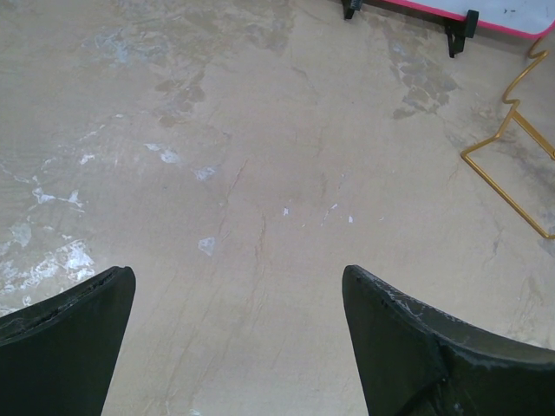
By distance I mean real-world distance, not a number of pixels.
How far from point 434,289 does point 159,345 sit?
285 millimetres

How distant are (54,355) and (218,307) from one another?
0.251m

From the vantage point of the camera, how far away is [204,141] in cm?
36.3

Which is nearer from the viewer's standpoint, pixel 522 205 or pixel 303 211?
pixel 303 211

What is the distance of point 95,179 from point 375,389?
11.65 inches

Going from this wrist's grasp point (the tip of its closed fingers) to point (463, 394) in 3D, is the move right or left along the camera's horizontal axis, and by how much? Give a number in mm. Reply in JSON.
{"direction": "right", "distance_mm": 49}

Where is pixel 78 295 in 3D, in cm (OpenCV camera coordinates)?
(-5.7, 2.5, 10.3)

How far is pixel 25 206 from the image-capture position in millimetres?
300

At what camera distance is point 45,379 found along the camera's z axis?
8.2 centimetres

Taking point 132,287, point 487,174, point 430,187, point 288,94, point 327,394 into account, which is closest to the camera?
point 132,287

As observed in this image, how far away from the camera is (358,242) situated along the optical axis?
1.281 ft

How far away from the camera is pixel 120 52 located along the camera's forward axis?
1.174 feet

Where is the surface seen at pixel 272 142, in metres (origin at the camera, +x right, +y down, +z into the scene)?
(-0.006, -0.067, 0.387)

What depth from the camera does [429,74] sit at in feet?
1.567

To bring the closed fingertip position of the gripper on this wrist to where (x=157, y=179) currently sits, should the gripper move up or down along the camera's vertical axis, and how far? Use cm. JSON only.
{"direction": "up", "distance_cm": 5.2}

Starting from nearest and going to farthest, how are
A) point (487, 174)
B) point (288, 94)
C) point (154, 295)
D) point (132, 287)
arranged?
point (132, 287) → point (154, 295) → point (288, 94) → point (487, 174)

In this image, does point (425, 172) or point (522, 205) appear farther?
point (522, 205)

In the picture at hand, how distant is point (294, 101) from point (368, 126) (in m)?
0.090

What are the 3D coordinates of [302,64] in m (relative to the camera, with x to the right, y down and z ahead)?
(0.027, -0.161, 0.421)

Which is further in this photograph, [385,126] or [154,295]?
[385,126]

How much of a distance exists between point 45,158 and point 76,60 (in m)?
0.102

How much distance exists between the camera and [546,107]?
0.530 m

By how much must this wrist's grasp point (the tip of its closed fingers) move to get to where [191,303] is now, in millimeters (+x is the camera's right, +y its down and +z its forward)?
(-60, 58, 177)

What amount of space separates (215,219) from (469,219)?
295 millimetres

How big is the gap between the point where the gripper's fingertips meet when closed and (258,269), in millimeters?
206

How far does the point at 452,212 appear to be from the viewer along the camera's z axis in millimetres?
437

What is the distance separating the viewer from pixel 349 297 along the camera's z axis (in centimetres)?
13.9
